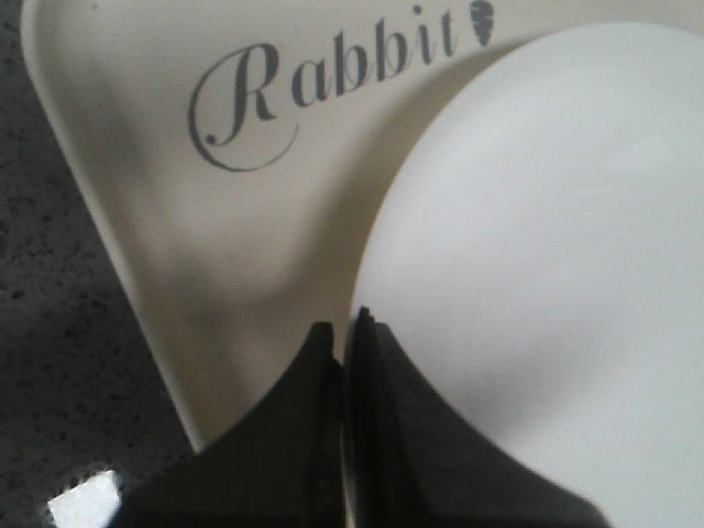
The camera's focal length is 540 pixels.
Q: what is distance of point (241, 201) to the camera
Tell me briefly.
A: 143 mm, roughly.
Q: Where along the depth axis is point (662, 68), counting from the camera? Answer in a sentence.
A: It's about 176 mm away.
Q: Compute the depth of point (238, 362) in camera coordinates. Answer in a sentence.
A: It's roughly 138 mm from the lens.
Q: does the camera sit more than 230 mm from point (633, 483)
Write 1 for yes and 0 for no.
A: 0
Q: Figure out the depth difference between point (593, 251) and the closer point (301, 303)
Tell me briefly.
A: Estimated 33 mm.
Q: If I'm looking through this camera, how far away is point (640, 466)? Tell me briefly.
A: About 176 mm from the camera.
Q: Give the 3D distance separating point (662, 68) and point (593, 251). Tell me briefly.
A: ~63 mm
